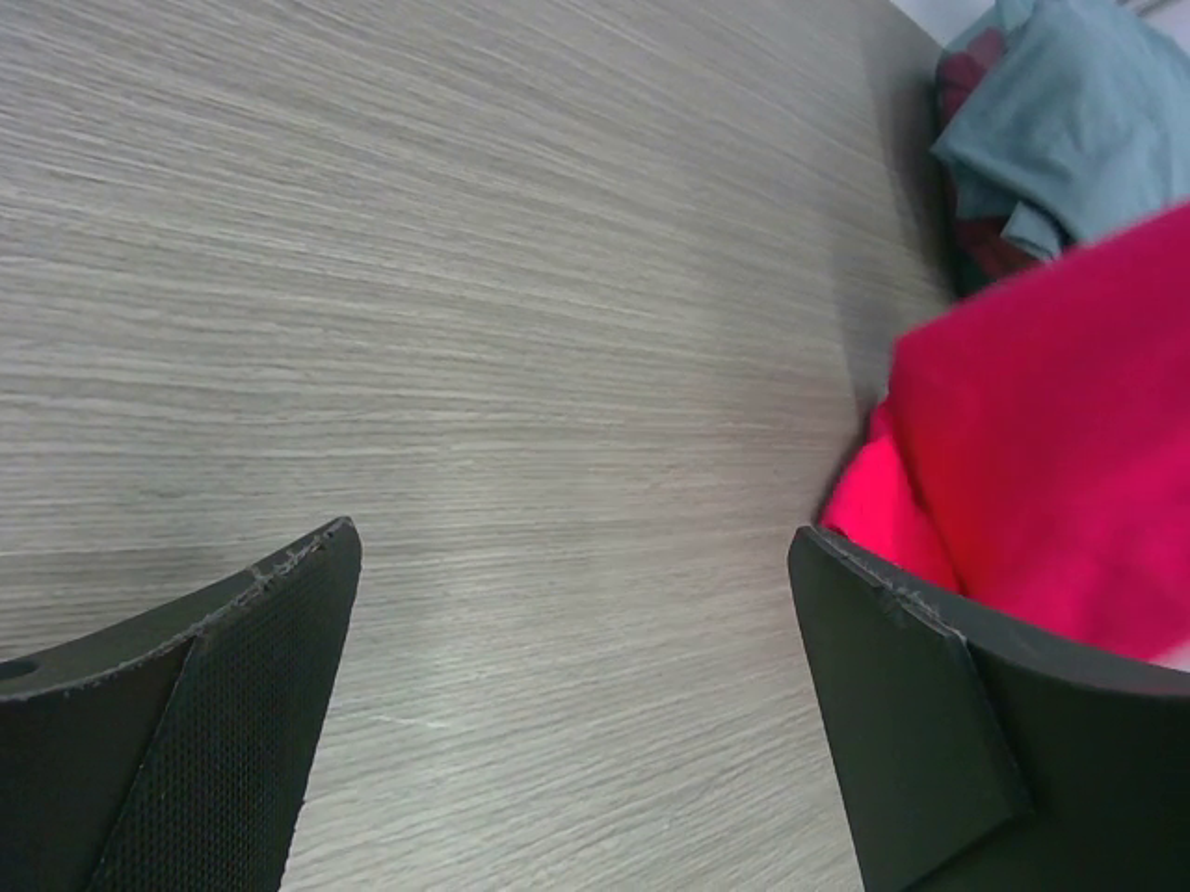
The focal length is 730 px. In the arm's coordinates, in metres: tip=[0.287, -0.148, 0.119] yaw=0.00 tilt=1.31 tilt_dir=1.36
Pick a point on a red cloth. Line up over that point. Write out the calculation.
Red cloth: pixel (1038, 409)
Spot straight below the gripper: (369, 601)
Offset right in the picture ≈ 0.272 m
Offset up in the picture ≈ 0.101 m
Picture right, in the arm's axes = (cos(yaw), sin(yaw)) = (cos(0.00), sin(0.00)) = (1.000, 0.000)
Picture up, in the arm's axes = (-sin(yaw), cos(yaw)) = (0.000, 1.000)
Move = offset right × picture right + offset up × picture up = 0.272 × (1.000, 0.000) + 0.101 × (0.000, 1.000) = (0.272, 0.101) m
New position = tip + move = (0.287, -0.148) + (0.272, 0.101) = (0.559, -0.047) m
Distance to move = √(0.272² + 0.101²) = 0.290 m
Lined up before moving (within 0.02 m)? 0.290 ≥ 0.02, so no
